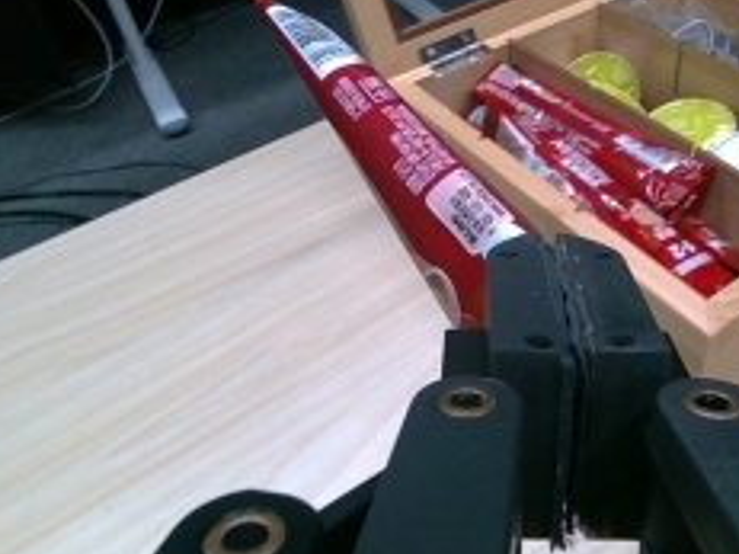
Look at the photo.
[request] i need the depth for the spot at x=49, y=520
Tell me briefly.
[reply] Its depth is about 32.0 cm.
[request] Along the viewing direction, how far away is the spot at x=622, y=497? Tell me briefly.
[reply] About 8.0 cm.
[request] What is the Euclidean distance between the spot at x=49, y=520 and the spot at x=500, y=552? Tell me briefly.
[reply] Looks like 31.3 cm.
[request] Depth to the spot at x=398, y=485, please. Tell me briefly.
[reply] Estimated at 6.1 cm.
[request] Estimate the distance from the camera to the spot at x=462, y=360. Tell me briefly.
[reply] About 8.8 cm from the camera.
